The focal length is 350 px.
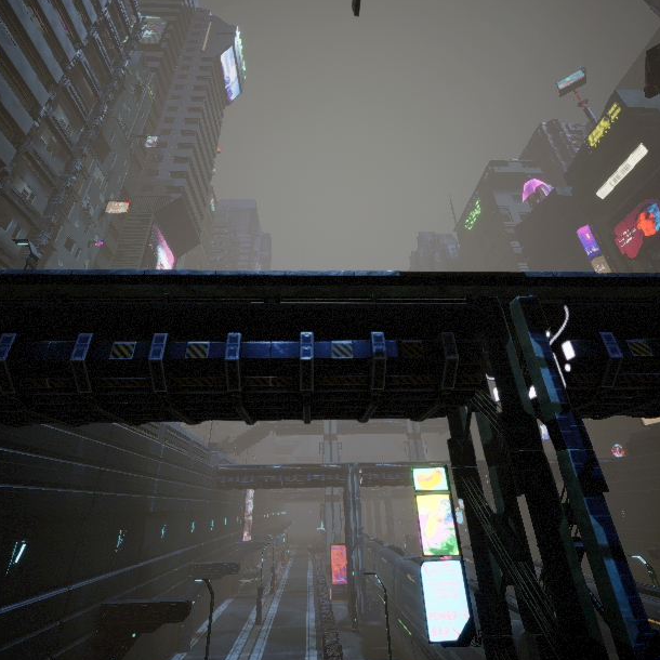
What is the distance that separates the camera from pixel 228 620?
97.7 feet

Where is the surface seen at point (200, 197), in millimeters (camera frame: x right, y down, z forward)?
(-20546, -21036, 54189)

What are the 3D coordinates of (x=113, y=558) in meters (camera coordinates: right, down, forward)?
(-9.95, 10.45, 15.81)

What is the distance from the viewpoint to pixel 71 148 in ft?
91.8

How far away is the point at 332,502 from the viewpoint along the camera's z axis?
5300 centimetres

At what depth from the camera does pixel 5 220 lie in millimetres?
24160

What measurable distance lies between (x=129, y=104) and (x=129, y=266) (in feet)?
64.4

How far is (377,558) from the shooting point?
32.6 m

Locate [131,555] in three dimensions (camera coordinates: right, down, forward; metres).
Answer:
(-10.04, 11.36, 17.45)

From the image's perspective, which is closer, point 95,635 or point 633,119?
point 95,635

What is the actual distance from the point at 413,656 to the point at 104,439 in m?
21.4

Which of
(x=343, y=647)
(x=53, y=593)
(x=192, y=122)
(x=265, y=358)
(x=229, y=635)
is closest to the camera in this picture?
(x=265, y=358)

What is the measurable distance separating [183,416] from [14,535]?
8.54m

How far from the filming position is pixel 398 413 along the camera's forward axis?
26.1ft

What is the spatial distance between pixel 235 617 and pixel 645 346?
3738cm

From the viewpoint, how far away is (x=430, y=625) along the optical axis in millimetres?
6907

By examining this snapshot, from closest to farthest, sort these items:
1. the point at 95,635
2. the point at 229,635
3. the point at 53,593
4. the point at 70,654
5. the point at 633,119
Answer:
the point at 53,593
the point at 70,654
the point at 95,635
the point at 229,635
the point at 633,119

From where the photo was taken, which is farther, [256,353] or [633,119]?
[633,119]

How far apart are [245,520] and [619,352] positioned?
166ft

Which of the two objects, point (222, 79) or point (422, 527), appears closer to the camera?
point (422, 527)

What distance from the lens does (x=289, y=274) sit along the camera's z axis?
20.5 ft

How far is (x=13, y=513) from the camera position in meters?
10.2

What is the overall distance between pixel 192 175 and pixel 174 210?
24.1 feet
